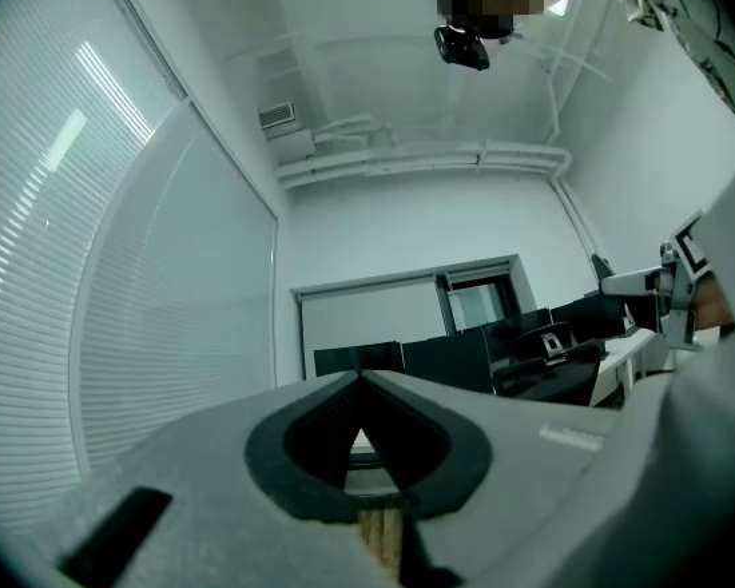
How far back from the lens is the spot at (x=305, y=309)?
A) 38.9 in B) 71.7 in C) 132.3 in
B

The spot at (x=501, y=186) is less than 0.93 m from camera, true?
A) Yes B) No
B

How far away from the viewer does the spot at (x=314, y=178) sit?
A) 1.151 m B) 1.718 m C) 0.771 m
B

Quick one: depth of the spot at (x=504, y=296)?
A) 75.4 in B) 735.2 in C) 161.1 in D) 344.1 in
A

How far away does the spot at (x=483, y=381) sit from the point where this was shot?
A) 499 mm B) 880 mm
B

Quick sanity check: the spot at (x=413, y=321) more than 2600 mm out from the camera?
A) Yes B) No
B

